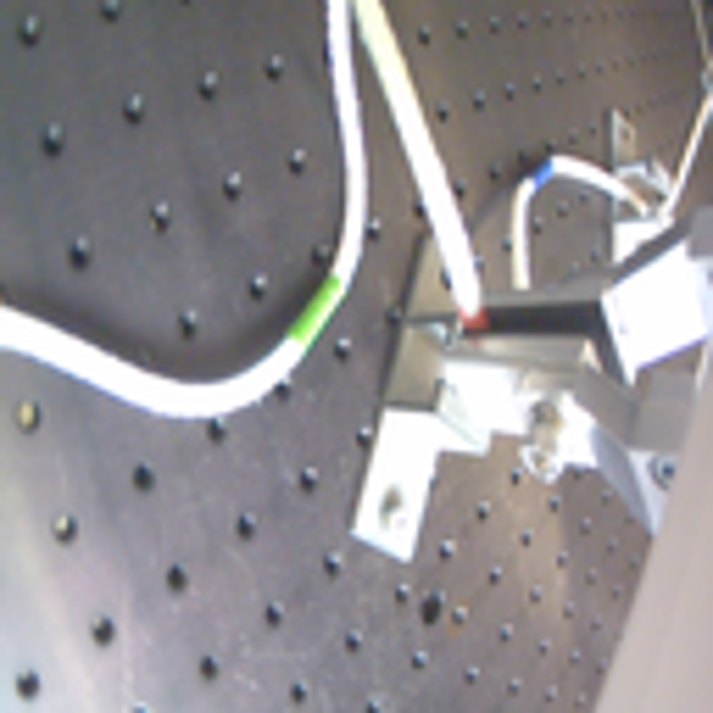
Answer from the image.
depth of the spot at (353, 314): 20.0 cm
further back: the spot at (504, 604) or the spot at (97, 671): The spot at (504, 604)
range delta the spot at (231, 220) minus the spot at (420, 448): -4.2 cm
